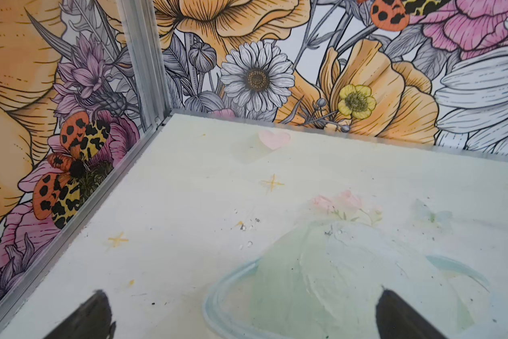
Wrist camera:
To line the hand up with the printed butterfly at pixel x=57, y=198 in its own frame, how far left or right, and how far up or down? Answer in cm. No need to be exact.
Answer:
The in-plane displacement from the gripper axis to the printed butterfly at pixel x=57, y=198 amounts to 24 cm left and 12 cm down.
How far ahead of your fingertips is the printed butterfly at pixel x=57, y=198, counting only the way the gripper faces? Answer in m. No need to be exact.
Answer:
Looks like 0.23 m.
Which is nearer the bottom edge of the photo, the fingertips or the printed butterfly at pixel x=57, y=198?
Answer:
The fingertips are closer to the bottom edge than the printed butterfly at pixel x=57, y=198.
